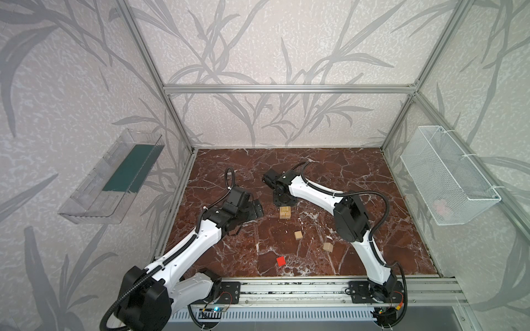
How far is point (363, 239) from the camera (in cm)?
58.8
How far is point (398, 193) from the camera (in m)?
1.047
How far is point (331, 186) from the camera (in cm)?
106.8
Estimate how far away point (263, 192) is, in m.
1.037
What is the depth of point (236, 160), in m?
1.189
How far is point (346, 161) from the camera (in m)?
1.179
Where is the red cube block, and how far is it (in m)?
(281, 261), 0.819 m
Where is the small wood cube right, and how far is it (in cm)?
(328, 246), 85.0 cm
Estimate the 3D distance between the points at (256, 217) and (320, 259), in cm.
33.7
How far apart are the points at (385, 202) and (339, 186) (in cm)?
52.7
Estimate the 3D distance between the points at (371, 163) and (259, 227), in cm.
72.6
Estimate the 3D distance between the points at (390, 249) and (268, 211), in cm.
55.2
